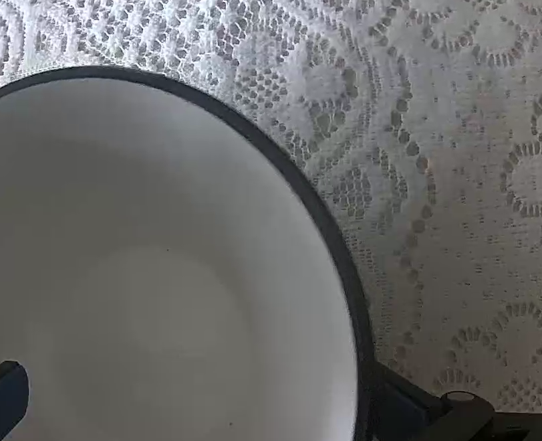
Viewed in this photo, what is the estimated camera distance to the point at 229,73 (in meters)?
0.174

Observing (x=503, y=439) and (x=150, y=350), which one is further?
(x=150, y=350)

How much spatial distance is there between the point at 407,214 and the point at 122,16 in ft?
0.439

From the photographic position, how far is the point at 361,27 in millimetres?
168

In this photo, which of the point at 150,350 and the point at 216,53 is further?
the point at 216,53

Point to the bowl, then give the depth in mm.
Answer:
[117, 278], 141 mm

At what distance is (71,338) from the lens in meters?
0.142

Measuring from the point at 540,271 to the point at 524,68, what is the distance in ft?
0.229

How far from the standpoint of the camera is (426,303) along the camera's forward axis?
0.501 ft

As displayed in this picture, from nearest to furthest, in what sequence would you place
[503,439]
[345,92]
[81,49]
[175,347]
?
[503,439]
[175,347]
[345,92]
[81,49]

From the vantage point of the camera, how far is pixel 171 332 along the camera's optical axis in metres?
0.144

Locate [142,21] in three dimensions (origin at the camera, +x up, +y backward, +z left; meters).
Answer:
(0.080, -0.183, 0.049)

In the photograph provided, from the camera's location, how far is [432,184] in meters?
0.158

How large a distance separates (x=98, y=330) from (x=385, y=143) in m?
0.110

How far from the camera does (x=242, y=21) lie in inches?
6.93

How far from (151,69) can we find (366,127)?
0.082 metres

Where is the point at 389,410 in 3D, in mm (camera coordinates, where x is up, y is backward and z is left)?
(-37, -93, -25)

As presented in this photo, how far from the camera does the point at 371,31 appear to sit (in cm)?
16.7
